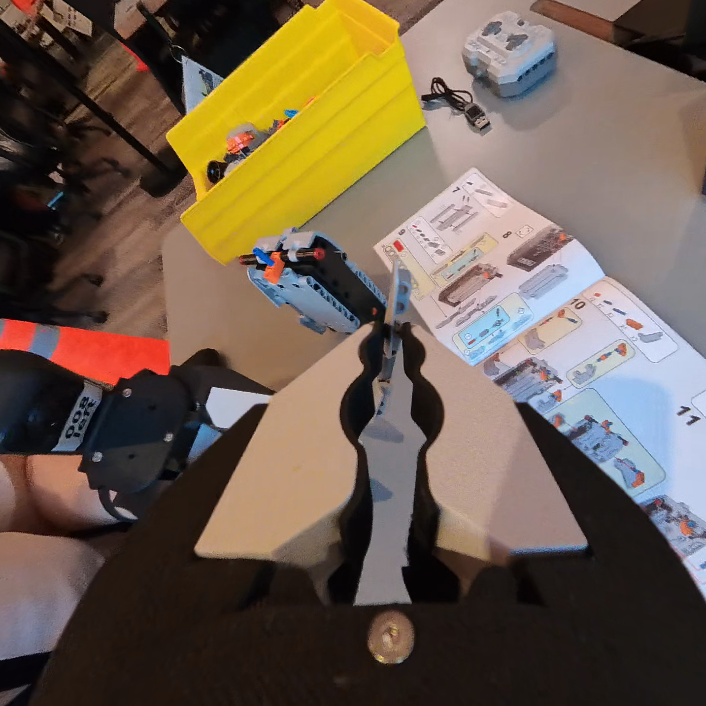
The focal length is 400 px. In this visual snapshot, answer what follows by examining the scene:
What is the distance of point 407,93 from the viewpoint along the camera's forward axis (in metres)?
0.415

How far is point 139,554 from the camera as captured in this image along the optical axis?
0.068 m

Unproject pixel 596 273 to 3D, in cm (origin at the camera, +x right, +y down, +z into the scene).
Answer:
(17.6, -5.6, 26.5)

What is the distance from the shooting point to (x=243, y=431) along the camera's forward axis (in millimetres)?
90

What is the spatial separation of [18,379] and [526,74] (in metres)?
0.454

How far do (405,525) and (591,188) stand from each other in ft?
0.981

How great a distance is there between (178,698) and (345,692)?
0.062 ft

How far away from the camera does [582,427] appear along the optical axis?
9.08 inches

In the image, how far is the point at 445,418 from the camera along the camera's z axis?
8.9 centimetres

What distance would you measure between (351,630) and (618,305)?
0.894ft

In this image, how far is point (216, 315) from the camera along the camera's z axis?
0.508 meters

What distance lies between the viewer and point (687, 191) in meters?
0.259

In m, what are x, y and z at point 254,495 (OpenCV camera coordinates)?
(-0.017, 0.026, 0.075)

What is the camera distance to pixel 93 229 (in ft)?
10.169

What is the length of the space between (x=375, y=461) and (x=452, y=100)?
397 millimetres

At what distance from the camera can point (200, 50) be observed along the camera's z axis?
1838mm

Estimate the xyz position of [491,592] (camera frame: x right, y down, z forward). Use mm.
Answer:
(21, 35, 55)
